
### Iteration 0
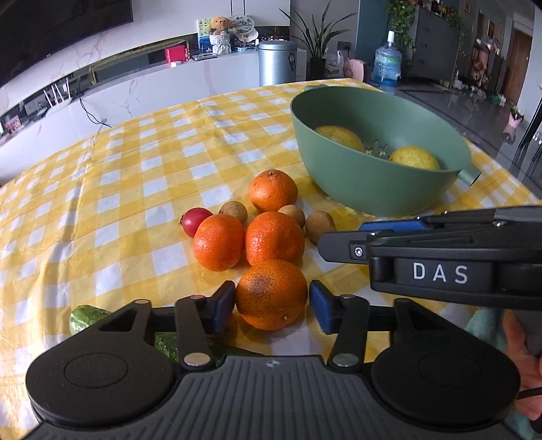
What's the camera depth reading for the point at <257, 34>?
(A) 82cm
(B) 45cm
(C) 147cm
C

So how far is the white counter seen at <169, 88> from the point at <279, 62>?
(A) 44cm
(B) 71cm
B


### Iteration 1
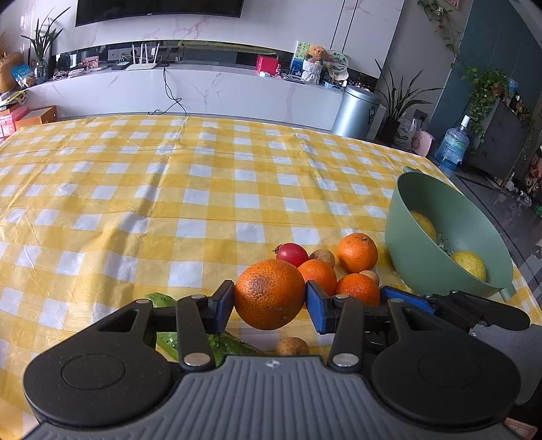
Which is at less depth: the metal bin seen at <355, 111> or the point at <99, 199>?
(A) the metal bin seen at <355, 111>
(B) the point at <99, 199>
B

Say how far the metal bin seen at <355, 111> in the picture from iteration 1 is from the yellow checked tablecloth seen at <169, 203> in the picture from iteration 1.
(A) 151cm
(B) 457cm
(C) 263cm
A

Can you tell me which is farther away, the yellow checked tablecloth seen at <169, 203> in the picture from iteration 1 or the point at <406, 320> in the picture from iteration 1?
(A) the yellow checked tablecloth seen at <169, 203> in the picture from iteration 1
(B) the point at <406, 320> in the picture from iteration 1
A


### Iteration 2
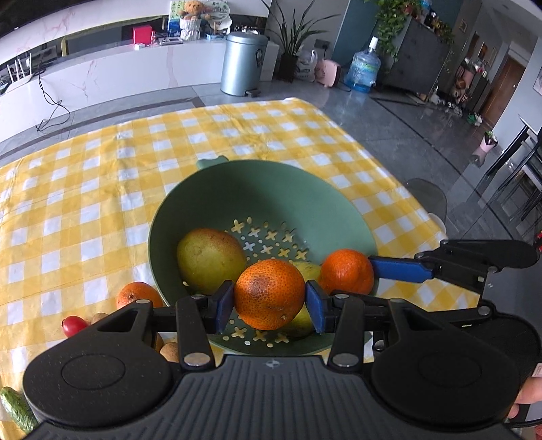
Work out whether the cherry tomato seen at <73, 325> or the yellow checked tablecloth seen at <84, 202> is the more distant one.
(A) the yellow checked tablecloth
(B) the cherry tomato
A

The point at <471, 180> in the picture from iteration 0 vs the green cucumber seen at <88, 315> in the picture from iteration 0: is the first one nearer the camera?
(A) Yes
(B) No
B

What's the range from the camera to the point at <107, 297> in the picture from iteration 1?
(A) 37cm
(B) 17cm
B

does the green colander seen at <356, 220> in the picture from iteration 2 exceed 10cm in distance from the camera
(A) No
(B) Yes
B

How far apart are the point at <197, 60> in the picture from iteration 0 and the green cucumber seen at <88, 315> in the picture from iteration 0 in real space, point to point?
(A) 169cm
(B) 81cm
A

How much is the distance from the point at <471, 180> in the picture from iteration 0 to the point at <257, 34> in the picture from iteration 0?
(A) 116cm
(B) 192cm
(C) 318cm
B

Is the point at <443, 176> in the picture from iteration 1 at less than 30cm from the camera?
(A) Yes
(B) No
B

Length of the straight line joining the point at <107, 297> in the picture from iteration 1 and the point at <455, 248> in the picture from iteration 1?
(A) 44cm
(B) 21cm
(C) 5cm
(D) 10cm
A

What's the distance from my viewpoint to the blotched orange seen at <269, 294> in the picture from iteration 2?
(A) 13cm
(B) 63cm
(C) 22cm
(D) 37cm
A

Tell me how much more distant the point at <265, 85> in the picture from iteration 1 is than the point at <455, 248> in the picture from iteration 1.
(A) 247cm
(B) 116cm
B

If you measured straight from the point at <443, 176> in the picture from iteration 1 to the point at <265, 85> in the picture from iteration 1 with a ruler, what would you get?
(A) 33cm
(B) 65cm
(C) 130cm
C

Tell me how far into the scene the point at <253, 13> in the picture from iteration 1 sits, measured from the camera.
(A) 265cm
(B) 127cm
B

